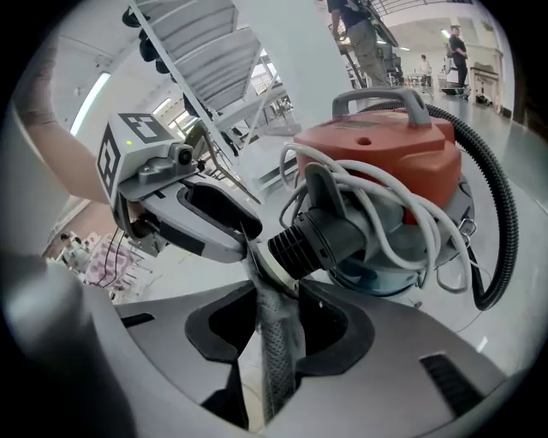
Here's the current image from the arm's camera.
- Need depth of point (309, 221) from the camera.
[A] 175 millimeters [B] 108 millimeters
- [B] 108 millimeters
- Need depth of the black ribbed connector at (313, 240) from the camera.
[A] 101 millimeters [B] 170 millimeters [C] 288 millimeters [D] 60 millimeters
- [A] 101 millimeters
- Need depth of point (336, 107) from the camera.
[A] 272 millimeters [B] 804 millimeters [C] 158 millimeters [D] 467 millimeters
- [C] 158 millimeters
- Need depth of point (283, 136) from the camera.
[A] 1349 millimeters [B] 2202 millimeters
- [A] 1349 millimeters
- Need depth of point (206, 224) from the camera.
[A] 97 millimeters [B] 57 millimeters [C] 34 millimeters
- [A] 97 millimeters
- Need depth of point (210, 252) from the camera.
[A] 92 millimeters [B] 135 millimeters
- [A] 92 millimeters
